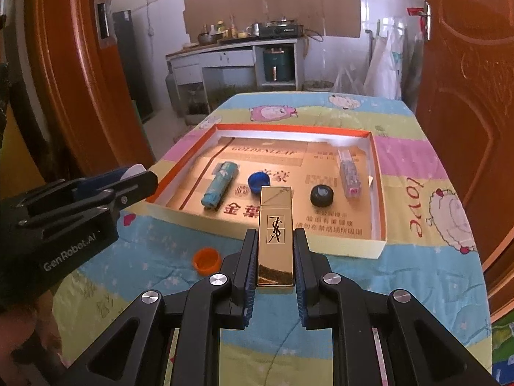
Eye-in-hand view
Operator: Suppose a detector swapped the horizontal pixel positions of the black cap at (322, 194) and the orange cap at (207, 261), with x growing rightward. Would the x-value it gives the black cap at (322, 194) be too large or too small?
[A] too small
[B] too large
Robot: [A]
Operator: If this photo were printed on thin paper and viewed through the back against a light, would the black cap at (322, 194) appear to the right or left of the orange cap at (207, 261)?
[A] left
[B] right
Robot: [A]
